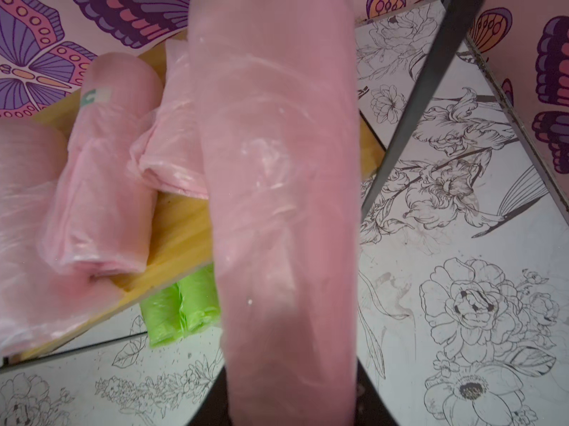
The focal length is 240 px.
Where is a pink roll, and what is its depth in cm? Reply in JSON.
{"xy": [96, 227], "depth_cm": 12.3}
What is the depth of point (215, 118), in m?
0.065
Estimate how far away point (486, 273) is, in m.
0.286
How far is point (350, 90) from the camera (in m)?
0.067
